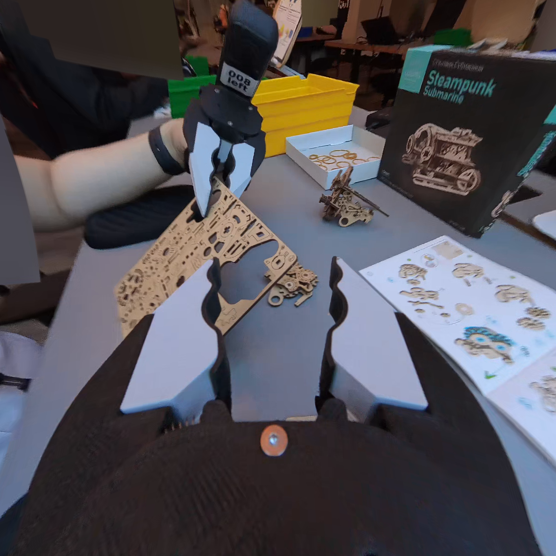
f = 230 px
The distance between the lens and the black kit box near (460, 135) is 0.274 m.
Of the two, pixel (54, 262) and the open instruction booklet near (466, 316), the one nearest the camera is the open instruction booklet near (466, 316).
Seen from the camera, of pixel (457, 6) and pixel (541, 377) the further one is pixel (457, 6).
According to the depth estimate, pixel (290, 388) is 0.196 m from the camera.
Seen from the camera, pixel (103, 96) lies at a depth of 0.753 m.
